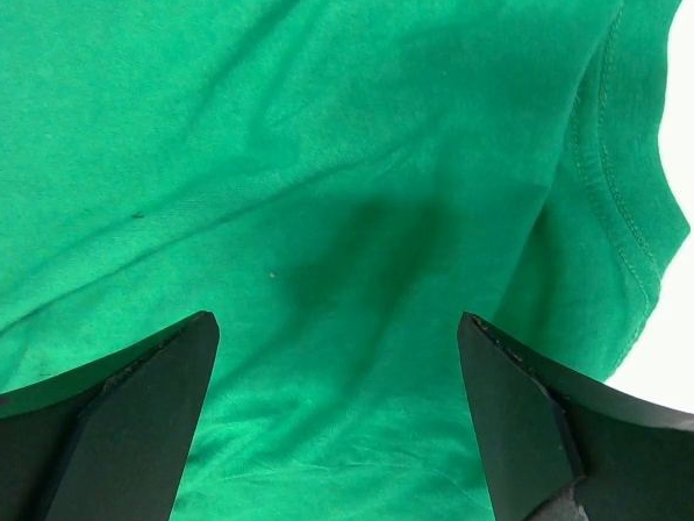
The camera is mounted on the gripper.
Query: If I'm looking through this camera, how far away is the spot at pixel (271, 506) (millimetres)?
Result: 250 mm
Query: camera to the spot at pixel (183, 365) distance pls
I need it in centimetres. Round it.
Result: 12 cm
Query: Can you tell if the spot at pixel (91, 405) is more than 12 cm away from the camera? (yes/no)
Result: no
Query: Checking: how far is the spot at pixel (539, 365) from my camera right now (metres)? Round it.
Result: 0.10 m
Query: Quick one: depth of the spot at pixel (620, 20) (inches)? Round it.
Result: 5 in
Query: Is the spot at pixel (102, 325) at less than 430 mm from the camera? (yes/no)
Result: yes
